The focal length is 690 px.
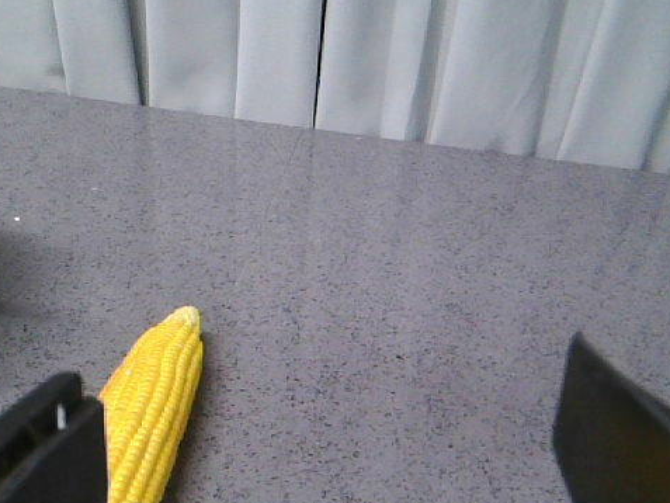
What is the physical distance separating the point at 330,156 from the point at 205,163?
12.9 cm

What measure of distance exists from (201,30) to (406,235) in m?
0.33

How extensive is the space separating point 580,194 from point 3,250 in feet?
1.72

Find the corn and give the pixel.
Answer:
[149,433]

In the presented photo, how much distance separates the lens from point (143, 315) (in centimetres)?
47.1

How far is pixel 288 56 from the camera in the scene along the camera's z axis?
2.397 feet

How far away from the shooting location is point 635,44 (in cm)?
68.4

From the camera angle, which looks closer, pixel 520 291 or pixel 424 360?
pixel 424 360

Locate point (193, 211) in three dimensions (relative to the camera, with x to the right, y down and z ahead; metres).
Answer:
(-0.123, -0.035, 0.593)

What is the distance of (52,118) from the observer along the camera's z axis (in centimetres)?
72.0

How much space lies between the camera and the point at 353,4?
0.69 meters

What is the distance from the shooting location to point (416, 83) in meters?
0.73

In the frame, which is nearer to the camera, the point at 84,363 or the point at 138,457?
the point at 138,457

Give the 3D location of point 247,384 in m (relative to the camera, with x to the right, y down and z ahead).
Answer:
(-0.054, 0.082, 0.428)

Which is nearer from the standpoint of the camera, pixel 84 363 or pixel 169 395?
pixel 169 395

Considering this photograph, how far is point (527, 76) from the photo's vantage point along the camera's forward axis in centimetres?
71.1

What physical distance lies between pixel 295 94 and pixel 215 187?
0.584 ft

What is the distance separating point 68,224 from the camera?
0.56 m
